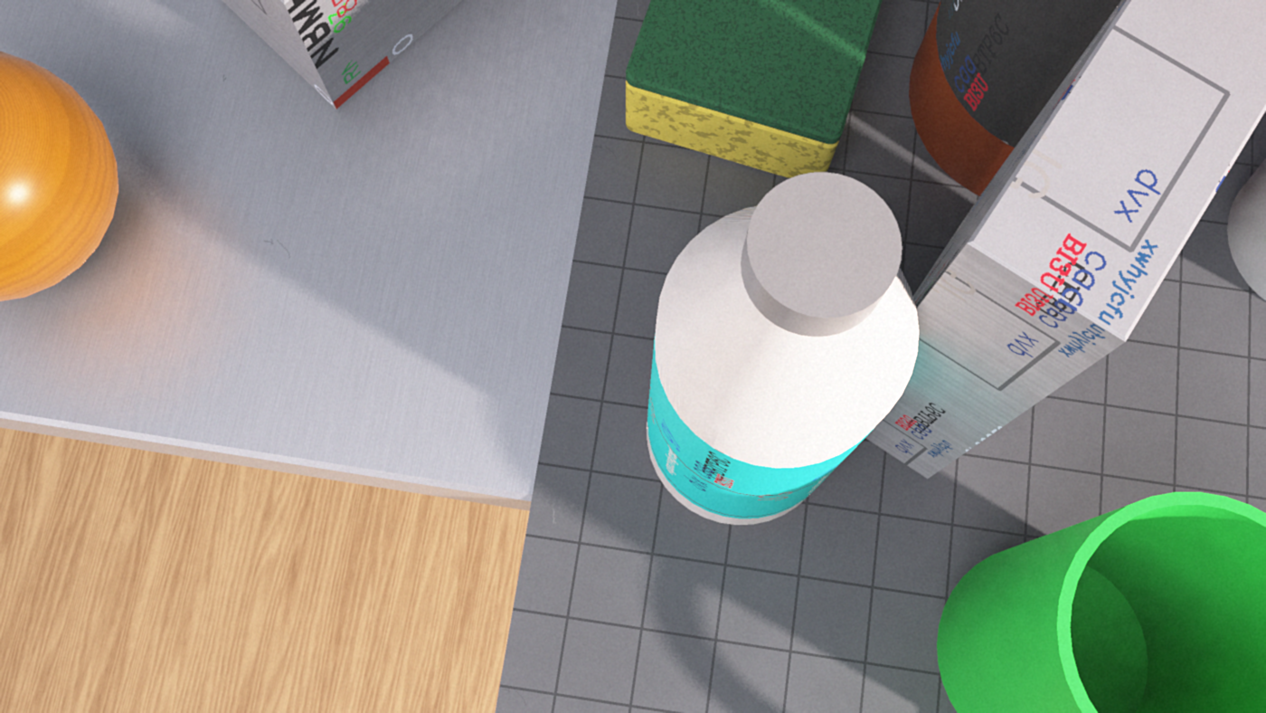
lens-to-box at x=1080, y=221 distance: 9.8 inches.
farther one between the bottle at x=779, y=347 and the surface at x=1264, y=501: The surface at x=1264, y=501.
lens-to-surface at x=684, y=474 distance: 13.9 inches.
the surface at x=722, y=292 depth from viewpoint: 10.3 inches.
